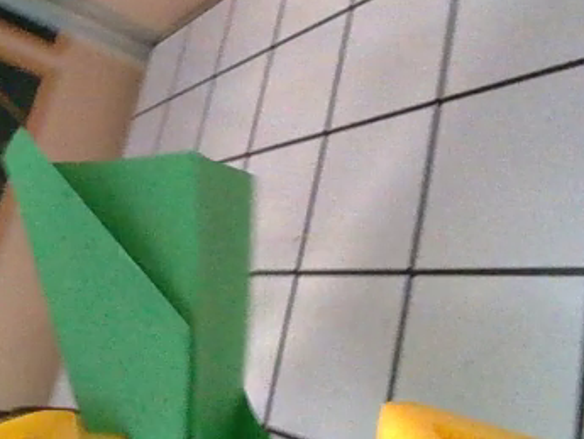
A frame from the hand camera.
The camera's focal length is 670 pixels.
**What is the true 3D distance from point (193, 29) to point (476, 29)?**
42.6 cm

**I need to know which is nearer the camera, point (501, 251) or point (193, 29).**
Point (501, 251)

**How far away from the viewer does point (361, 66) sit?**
46.2 cm

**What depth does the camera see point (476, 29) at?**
38.4 cm

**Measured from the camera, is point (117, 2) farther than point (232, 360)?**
Yes

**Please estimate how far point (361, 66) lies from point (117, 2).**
47.0 cm

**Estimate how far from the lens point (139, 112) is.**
80.1 cm

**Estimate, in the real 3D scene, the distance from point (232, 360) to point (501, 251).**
14.9 cm

